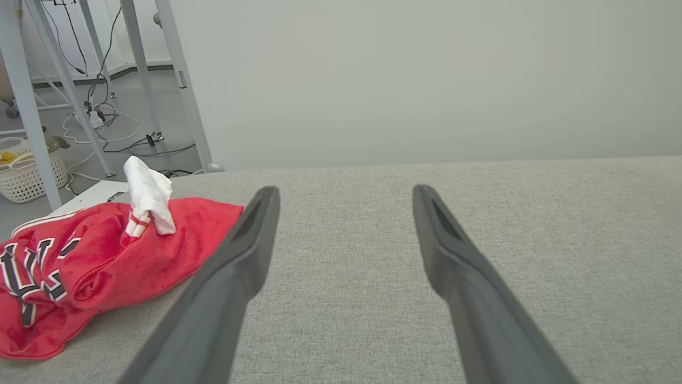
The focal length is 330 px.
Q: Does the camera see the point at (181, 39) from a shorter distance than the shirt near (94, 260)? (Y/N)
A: N
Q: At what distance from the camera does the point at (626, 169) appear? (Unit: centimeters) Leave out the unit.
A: 43.6
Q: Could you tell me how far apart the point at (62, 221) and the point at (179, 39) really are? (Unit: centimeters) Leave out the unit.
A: 44.6
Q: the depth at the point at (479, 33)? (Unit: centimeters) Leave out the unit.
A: 57.0
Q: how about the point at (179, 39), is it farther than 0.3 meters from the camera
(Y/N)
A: Y
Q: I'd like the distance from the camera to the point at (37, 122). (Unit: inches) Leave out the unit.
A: 33.4
